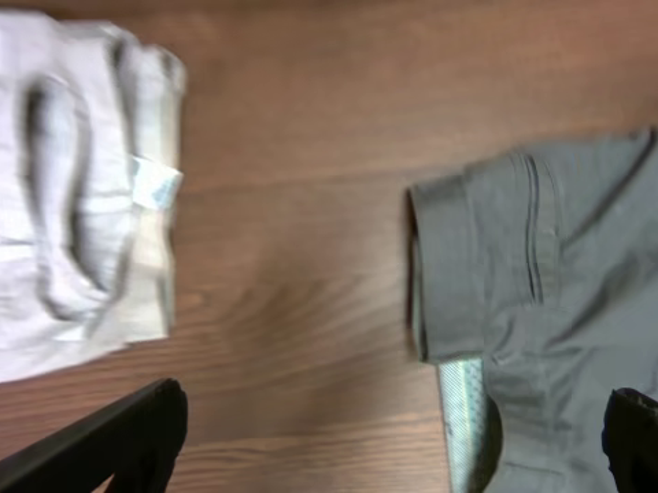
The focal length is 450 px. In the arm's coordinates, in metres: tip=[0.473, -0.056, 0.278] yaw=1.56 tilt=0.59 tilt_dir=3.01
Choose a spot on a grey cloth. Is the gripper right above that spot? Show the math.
Grey cloth: at (623, 259)
Where the gripper would land: (369, 330)
Gap right in the image ~ 0.226 m
Gap up in the image ~ 0.062 m
Image right, in the arm's axes = (cos(yaw), sin(yaw)) = (cos(1.56), sin(1.56)) = (0.011, 1.000)
Image up, in the arm's axes = (-sin(yaw), cos(yaw)) = (-1.000, 0.011)
Move = gap right * image right + gap up * image up = 0.226 * (0.011, 1.000) + 0.062 * (-1.000, 0.011) = (-0.060, 0.227) m
New position = tip + move = (0.473, -0.056) + (-0.060, 0.227) = (0.413, 0.171) m
Length of the move = sqrt((-0.060)**2 + 0.227**2) = 0.235 m
Lined up (within 0.02 m)? 0.235 >= 0.02, so no
